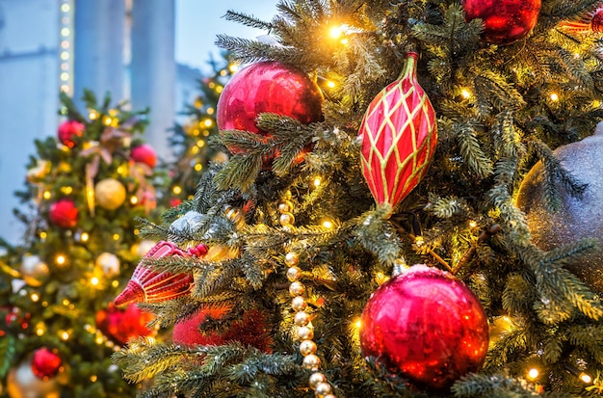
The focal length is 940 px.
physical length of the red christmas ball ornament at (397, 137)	17.7 centimetres
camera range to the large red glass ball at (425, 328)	99.7 centimetres
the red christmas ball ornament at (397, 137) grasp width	9.1 centimetres
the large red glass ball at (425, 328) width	13.8 centimetres
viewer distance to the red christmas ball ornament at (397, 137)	108.0 centimetres
